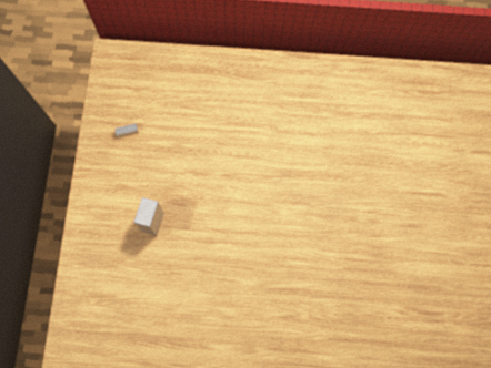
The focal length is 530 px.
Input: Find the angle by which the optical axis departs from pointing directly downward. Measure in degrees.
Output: 17
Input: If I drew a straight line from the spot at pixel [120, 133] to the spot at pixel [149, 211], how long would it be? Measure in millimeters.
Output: 245
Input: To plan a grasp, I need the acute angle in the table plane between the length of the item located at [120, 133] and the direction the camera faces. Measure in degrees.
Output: 70
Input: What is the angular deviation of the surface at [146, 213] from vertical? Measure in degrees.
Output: 89
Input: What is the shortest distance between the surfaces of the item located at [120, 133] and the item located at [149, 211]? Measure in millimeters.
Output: 191
